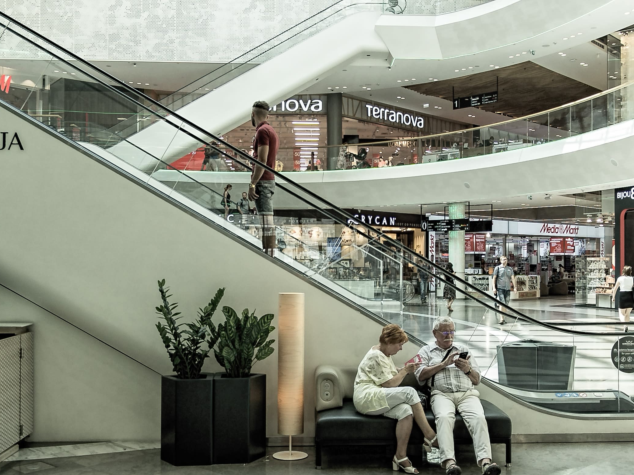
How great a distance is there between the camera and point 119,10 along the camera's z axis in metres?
26.6

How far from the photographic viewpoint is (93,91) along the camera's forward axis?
832 centimetres

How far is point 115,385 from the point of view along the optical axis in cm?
787

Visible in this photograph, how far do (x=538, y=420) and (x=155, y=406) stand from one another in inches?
133

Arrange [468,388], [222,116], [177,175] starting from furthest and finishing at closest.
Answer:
[222,116] > [177,175] > [468,388]

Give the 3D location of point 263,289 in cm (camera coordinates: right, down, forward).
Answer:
(-45, 43, 760)

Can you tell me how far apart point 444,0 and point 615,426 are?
61.5ft

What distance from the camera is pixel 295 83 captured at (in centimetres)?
2329

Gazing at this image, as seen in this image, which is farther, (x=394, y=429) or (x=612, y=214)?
(x=612, y=214)

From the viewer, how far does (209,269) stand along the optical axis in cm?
758

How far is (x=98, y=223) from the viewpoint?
7.43 meters

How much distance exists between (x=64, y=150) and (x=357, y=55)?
17.8 m

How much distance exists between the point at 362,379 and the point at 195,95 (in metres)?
16.1

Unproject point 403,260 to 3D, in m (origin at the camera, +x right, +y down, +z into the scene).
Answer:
(0.92, 0.23, 9.11)

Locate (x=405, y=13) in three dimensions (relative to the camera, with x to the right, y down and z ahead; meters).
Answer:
(2.57, -6.47, 24.40)

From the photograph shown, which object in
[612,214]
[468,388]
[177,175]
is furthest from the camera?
[612,214]

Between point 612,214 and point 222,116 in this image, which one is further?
point 612,214

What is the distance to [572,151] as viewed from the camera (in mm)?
19749

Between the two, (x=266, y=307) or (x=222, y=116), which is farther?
(x=222, y=116)

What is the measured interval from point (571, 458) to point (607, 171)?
13.2 m

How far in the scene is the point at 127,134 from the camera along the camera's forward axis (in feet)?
27.3

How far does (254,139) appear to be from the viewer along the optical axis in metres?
10.6

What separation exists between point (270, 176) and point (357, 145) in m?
18.0
